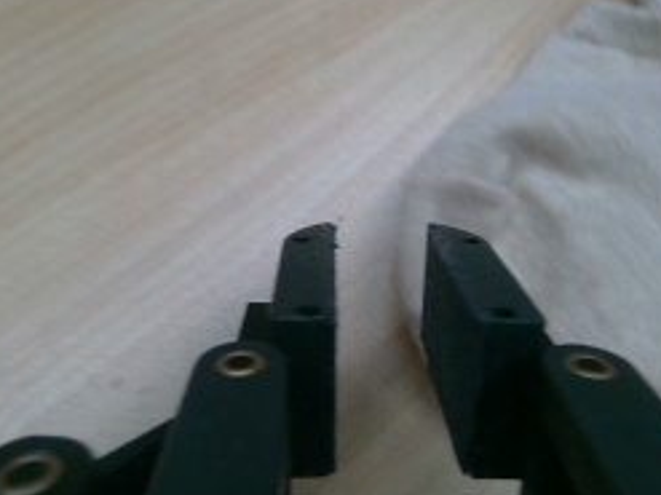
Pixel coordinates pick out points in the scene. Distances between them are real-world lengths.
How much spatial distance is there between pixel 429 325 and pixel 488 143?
66 millimetres

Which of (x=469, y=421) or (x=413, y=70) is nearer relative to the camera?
(x=469, y=421)

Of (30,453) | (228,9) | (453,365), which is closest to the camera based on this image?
(30,453)

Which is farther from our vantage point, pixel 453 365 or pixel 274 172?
pixel 274 172

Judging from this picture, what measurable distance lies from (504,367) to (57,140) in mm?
130

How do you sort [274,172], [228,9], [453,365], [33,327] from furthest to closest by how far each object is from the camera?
1. [228,9]
2. [274,172]
3. [33,327]
4. [453,365]

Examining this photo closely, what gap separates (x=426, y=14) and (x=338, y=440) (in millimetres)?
127

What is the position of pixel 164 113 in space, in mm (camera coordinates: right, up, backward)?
(-45, 36, -157)

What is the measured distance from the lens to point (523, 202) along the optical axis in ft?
0.469

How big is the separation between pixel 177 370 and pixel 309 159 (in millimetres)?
62

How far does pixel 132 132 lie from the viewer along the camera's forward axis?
15.4cm

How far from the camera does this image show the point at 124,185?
0.480ft

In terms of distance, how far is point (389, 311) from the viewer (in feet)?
0.436

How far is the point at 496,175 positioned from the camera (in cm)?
14.2

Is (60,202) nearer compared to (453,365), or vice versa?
(453,365)

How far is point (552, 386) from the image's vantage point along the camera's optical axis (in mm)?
67

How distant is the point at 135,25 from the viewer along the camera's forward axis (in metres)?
0.172

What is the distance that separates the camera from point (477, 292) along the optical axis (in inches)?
3.18

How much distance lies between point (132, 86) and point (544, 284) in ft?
0.394

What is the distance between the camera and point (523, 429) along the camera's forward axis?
0.254 feet

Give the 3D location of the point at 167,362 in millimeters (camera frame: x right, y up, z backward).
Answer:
(-36, -25, -126)

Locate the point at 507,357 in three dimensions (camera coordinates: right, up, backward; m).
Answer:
(0.023, -0.014, -0.075)

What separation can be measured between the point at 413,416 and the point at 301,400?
5.2 cm
